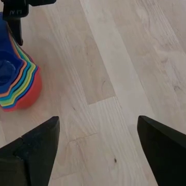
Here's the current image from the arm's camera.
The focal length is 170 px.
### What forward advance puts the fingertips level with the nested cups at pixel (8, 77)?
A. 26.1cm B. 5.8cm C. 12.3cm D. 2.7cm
C

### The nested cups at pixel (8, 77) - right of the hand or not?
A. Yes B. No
B

